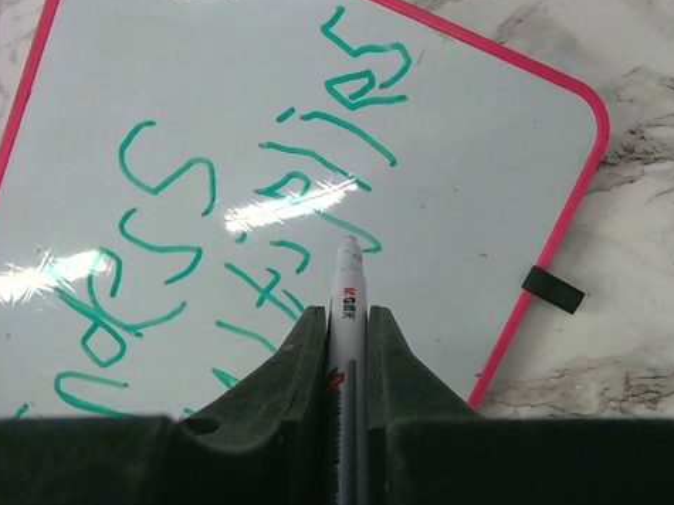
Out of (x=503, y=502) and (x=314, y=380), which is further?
(x=314, y=380)

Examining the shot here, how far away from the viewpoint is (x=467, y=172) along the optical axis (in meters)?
0.272

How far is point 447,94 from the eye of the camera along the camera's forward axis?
267 millimetres

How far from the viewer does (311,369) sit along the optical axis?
0.099 metres

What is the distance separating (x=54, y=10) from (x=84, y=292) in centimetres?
14.2

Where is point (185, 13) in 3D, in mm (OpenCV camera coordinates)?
(-73, -116, 273)

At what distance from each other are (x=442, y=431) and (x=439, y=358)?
0.264 meters

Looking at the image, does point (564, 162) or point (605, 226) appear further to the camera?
point (605, 226)

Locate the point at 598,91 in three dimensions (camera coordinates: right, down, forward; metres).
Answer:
(0.143, -0.088, 0.294)

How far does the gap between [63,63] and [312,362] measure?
0.820 ft

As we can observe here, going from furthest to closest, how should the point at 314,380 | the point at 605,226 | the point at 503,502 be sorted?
1. the point at 605,226
2. the point at 314,380
3. the point at 503,502

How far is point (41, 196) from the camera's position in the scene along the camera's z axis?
29.6 cm

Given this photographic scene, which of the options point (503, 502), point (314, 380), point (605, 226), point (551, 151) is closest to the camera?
point (503, 502)

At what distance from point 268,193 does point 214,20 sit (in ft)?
0.286

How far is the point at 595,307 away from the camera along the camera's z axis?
0.288 meters

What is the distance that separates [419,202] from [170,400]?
0.172 meters

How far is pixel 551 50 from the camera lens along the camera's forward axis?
12.20 inches

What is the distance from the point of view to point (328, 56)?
0.270 m

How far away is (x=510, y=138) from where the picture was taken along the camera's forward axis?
26.7cm

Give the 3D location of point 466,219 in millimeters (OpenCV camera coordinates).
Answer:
(65, -17, 276)

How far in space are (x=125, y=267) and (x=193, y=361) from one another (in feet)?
0.200

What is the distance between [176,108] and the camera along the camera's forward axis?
281 millimetres
